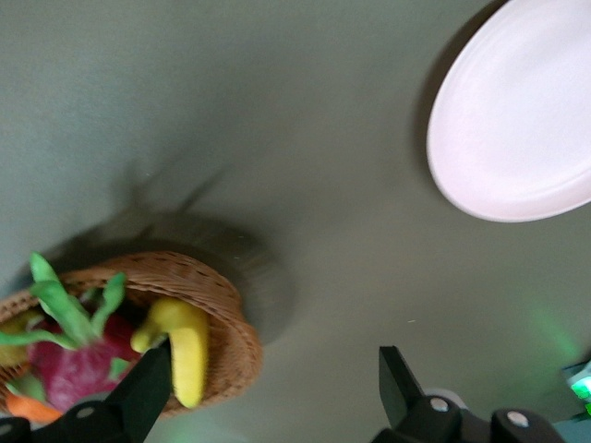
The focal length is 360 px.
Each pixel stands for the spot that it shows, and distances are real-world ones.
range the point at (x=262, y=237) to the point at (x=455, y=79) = 22 cm.
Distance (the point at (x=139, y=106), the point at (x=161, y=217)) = 11 cm.
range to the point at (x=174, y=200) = 33 cm.
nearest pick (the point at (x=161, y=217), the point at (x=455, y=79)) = The point at (x=455, y=79).
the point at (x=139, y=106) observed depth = 28 cm.
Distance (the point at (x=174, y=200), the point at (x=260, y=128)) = 11 cm.
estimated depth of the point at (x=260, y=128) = 29 cm.
